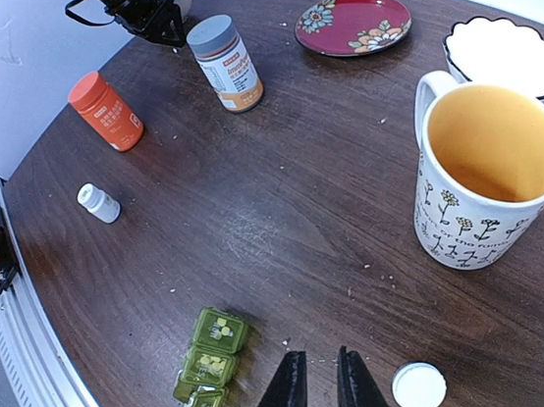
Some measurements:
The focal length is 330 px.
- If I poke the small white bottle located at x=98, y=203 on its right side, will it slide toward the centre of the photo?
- no
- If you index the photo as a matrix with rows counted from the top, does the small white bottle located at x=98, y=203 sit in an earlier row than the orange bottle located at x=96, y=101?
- no
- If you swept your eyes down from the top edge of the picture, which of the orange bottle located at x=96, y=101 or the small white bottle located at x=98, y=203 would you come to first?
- the orange bottle
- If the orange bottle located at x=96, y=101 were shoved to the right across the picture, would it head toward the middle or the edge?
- the middle
